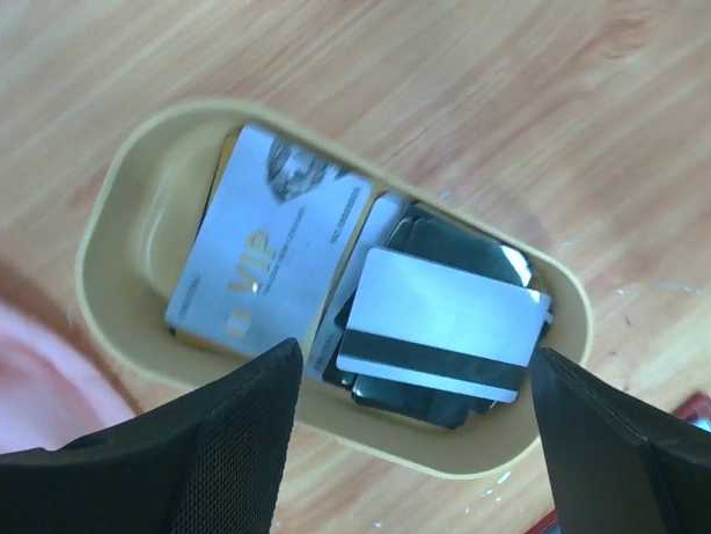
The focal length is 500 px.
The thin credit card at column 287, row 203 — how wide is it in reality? It measures about 5.4 centimeters.
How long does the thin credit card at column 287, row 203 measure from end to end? Estimated 8.6 centimeters.
